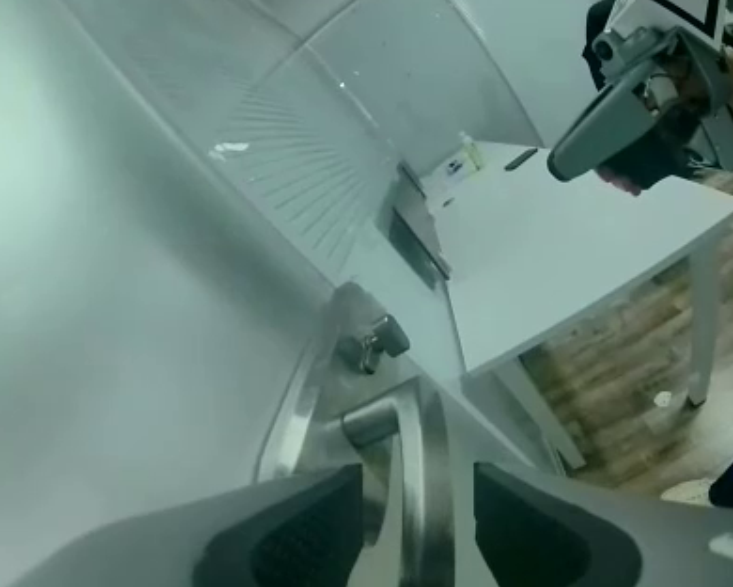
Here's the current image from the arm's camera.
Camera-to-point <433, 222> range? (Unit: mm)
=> 1112 millimeters
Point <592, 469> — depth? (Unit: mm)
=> 607 millimeters
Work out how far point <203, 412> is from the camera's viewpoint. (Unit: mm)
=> 151 millimeters
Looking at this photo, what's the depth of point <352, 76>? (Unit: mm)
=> 2013 millimeters
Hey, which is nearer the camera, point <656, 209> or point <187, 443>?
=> point <187, 443>
